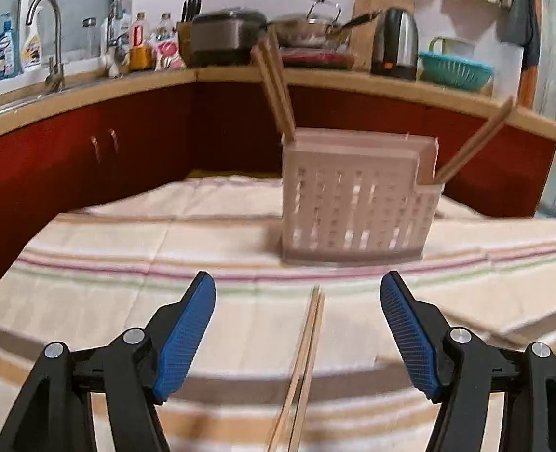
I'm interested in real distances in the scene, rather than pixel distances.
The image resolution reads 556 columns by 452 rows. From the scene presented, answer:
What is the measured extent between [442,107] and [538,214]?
1236 millimetres

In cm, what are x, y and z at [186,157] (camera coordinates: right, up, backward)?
(-31.4, 22.6, -96.2)

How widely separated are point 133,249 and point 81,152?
1.402 feet

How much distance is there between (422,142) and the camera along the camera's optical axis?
31.9 centimetres

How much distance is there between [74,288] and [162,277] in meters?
0.117

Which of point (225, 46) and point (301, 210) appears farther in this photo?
point (225, 46)

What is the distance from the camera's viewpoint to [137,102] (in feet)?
2.329

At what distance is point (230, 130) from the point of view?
3.015 feet

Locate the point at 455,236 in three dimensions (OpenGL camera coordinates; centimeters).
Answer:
(26.5, -2.0, -39.1)

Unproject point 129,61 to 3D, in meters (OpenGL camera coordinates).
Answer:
(-0.643, 0.676, -1.004)

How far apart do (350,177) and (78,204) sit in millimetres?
672

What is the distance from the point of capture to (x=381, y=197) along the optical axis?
29.4cm

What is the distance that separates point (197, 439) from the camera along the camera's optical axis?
174 millimetres

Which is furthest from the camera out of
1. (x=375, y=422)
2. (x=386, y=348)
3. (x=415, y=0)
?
(x=415, y=0)

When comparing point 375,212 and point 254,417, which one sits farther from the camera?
point 375,212

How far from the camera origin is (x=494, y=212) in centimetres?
63.3

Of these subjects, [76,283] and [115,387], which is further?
[76,283]

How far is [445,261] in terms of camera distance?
0.348 metres

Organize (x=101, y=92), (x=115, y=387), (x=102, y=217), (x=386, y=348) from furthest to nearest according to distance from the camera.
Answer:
(x=101, y=92), (x=102, y=217), (x=386, y=348), (x=115, y=387)

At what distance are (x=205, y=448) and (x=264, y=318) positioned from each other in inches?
5.60

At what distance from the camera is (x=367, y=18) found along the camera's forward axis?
67.6 centimetres

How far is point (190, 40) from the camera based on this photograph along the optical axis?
3.092ft
